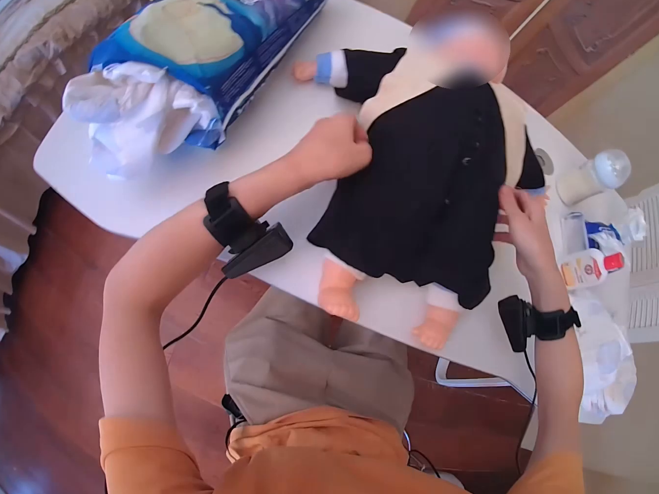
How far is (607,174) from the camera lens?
0.342 meters

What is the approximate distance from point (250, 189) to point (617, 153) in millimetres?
570

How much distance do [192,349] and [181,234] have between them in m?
0.826

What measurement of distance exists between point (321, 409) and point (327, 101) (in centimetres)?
44.6

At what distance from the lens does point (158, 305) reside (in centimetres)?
22.2

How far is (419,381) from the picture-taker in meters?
1.040

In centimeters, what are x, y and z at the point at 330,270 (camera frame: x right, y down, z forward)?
(0.1, 2.5, 31.2)

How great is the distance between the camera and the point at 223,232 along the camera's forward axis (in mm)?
244

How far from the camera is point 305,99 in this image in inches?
15.43

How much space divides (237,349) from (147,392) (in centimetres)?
32.9

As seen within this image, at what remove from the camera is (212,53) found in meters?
0.231

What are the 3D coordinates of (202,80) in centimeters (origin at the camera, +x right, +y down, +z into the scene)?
(-12.4, -15.3, 23.2)

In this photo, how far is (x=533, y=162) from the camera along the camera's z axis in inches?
14.94

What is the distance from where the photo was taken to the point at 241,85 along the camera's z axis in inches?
11.14

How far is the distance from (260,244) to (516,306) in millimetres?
287

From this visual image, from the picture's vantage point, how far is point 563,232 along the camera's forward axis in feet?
1.404

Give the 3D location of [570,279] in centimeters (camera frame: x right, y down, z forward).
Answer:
(39.8, 5.8, 38.3)

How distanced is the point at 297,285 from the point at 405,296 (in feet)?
0.401
